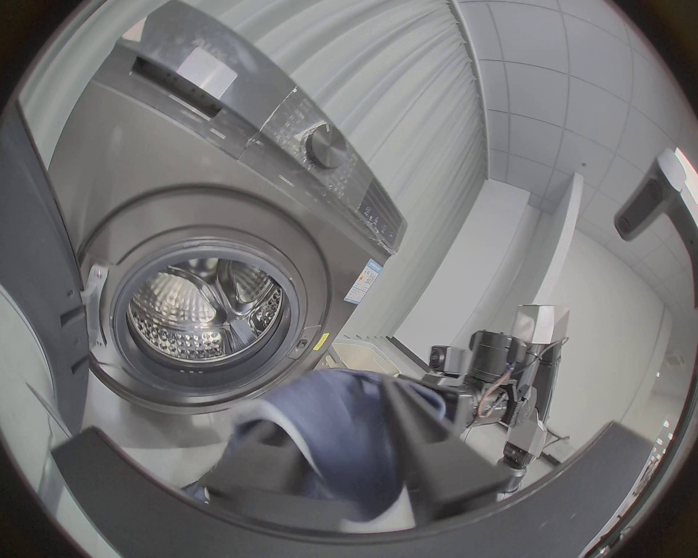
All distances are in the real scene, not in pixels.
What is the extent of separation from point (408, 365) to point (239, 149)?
2.38 meters

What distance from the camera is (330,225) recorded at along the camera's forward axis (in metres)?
0.30

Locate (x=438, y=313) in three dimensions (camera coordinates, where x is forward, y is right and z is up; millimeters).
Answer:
(2273, 1151, -454)

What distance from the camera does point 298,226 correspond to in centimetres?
27.0

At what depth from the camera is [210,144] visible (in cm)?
14.3

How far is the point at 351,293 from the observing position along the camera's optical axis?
429mm

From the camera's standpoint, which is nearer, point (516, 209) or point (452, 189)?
point (452, 189)

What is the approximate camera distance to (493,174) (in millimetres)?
2245

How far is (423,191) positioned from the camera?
1.38 meters

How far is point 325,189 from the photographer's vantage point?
0.833 feet

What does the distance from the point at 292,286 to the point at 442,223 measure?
1.99 metres

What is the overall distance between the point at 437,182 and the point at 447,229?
745 mm

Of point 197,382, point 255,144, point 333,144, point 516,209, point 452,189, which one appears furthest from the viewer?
point 516,209

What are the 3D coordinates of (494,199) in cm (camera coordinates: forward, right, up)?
(221.4, 214.4, 115.5)

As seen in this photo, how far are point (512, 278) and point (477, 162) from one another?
160.7cm

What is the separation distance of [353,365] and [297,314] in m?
0.79

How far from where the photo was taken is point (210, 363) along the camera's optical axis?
348mm

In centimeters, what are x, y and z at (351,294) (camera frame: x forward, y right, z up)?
(43.2, 0.6, -3.8)

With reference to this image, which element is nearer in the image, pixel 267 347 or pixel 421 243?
pixel 267 347

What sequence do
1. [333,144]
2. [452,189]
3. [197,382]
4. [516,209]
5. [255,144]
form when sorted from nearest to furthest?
[255,144]
[333,144]
[197,382]
[452,189]
[516,209]

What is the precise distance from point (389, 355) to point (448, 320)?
0.87 metres

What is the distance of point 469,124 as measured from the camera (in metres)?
1.37

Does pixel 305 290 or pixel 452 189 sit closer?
pixel 305 290
